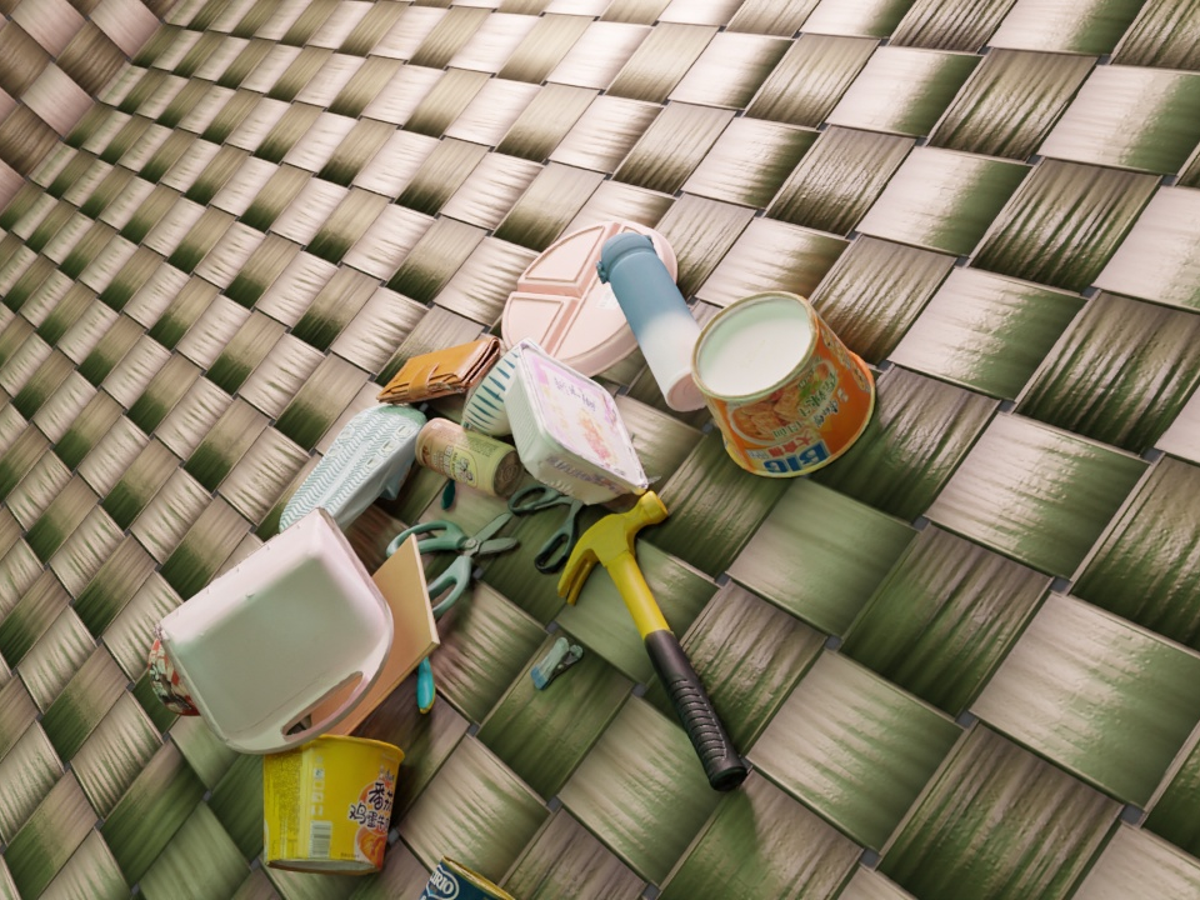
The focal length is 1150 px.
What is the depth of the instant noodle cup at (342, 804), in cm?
107.7
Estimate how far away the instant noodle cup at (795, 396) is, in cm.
105.2
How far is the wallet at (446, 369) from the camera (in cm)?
138.0
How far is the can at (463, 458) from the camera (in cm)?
125.9
